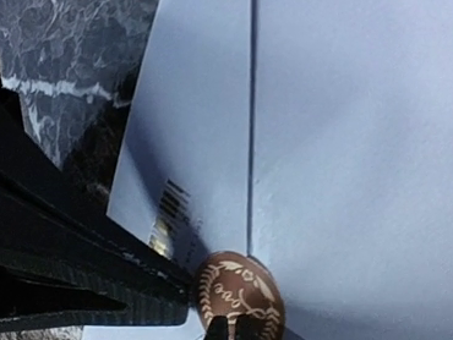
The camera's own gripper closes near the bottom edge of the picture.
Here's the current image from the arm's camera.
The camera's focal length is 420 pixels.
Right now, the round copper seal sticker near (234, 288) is 0.4 inches from the gripper tips.
